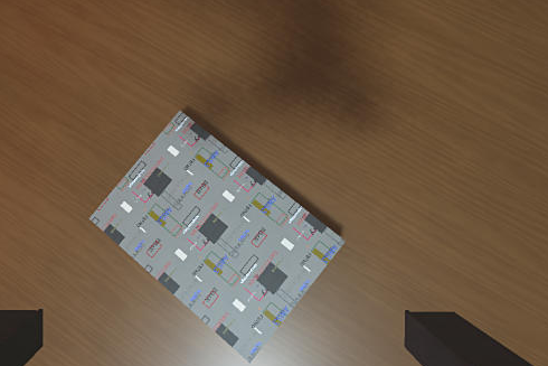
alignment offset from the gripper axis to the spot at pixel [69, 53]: 17.2 centimeters left and 16.6 centimeters up.
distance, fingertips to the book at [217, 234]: 25.8 centimeters.
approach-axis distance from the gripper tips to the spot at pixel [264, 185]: 26.1 centimeters.
